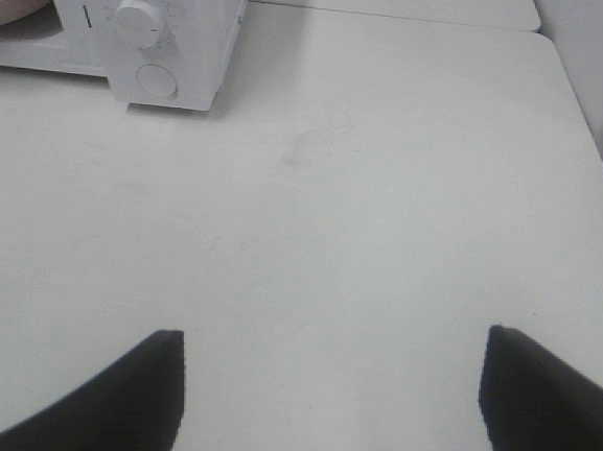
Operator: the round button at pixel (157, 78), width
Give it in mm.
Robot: About 36 millimetres
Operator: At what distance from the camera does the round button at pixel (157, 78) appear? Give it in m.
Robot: About 0.480 metres
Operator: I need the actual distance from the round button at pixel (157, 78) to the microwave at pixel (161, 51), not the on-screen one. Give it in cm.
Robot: About 3.0 centimetres
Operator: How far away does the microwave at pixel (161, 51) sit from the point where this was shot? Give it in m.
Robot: About 0.459 metres
